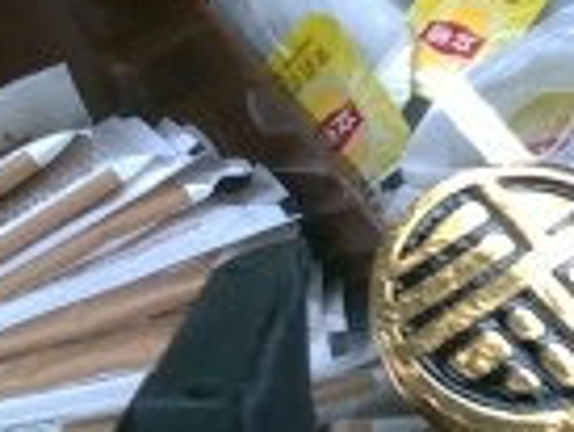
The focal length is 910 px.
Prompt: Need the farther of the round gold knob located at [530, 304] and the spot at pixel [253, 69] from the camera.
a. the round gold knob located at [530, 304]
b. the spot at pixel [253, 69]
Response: b

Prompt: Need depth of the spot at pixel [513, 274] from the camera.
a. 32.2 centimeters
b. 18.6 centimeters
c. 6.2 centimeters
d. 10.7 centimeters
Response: d

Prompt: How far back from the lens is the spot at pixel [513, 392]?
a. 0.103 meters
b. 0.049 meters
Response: a

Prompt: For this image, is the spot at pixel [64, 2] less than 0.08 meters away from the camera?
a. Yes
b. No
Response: b

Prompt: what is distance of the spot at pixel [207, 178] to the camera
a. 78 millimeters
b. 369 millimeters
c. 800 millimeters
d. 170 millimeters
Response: d

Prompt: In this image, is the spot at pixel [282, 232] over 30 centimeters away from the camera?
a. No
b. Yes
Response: a

